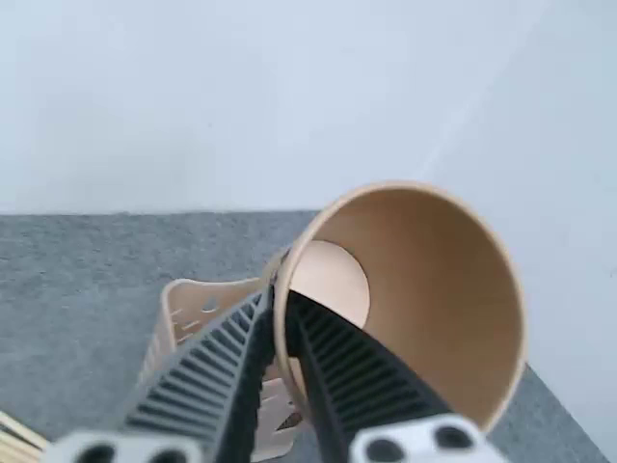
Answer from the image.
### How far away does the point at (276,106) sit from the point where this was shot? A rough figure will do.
52 cm

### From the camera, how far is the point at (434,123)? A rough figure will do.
69 cm

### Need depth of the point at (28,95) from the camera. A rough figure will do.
38 cm

